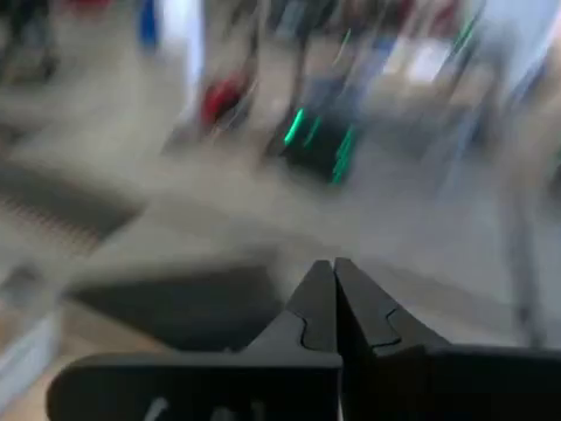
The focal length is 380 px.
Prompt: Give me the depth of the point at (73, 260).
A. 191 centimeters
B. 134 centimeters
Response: A. 191 centimeters

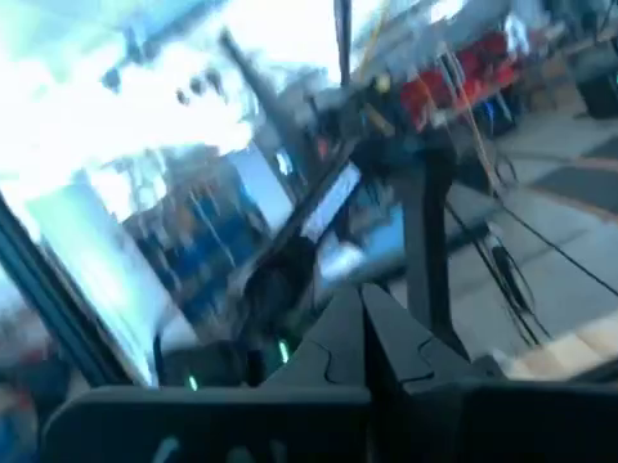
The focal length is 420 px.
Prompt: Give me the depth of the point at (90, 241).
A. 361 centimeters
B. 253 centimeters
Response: A. 361 centimeters

